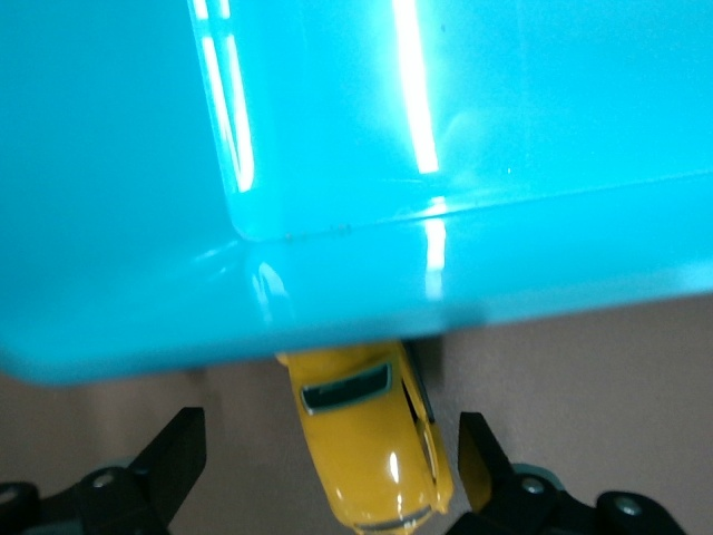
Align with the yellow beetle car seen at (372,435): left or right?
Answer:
Pretty sure it's right.
